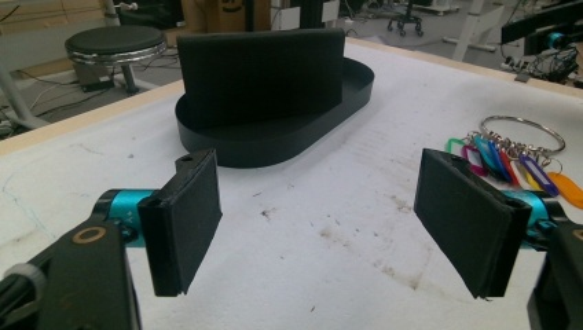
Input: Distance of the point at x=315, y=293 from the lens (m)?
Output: about 0.190 metres
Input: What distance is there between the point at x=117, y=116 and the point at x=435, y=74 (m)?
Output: about 0.490 metres
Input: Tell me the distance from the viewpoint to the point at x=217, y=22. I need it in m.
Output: about 2.477 metres
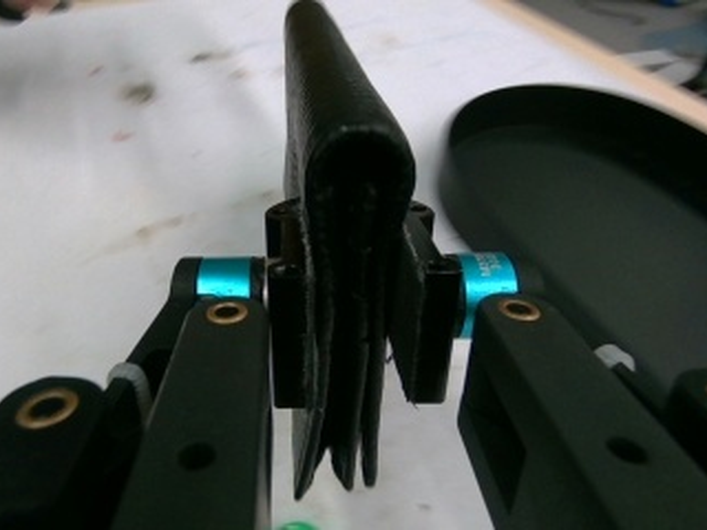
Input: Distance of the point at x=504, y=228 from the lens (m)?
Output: about 0.219 metres
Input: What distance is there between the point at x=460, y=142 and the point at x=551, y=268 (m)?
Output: about 0.100 metres
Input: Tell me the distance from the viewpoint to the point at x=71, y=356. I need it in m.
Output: about 0.187 metres
